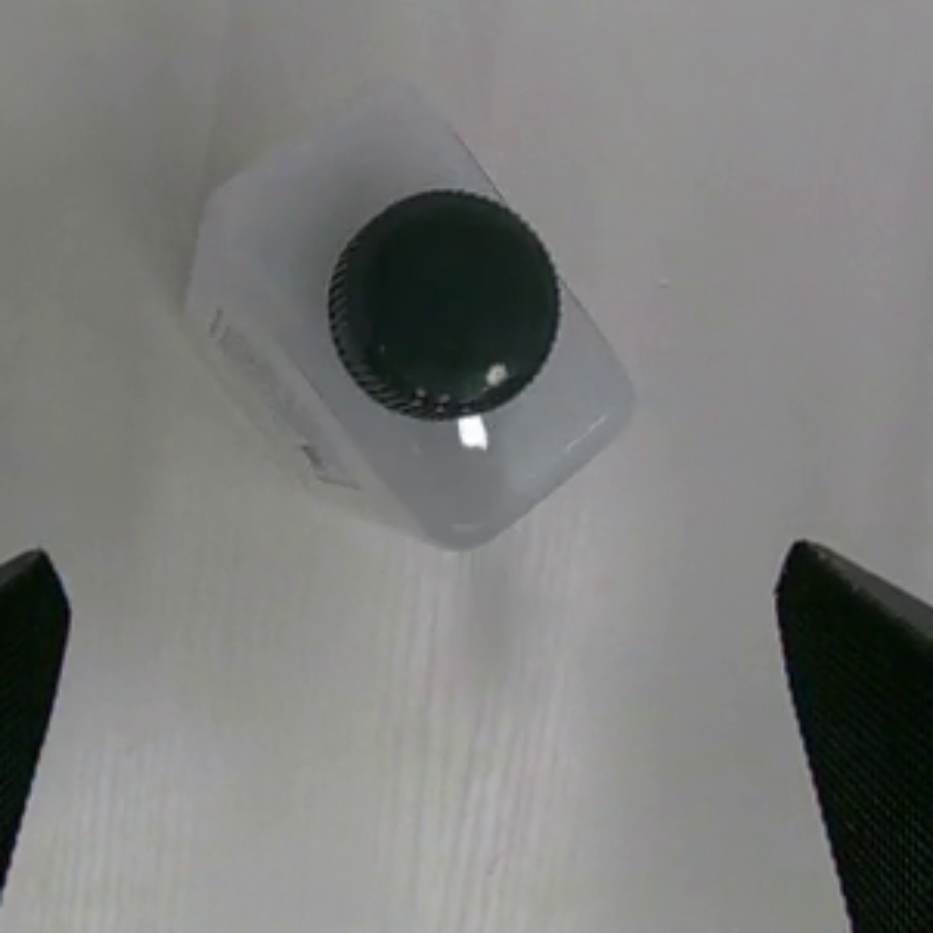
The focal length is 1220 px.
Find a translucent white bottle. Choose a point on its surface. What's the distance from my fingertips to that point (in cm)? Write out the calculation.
Where the fingertips would meet: at (417, 578), depth ≈ 14.9 cm
Translucent white bottle: at (382, 314), depth ≈ 18.0 cm
Ahead = object depth - fingertip depth = 18.0 - 14.9 = 3.1 cm
Right of the fingertips ≈ -0.5 cm
Down from the fingertips ≈ -3.5 cm
Total distance = √(ahead² + right² + down²) = √(3.1² + (-0.5)² + (-3.5)²) = 4.7 cm
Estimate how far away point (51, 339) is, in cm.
34.2
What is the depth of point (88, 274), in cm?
34.4
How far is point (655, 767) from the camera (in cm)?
38.3
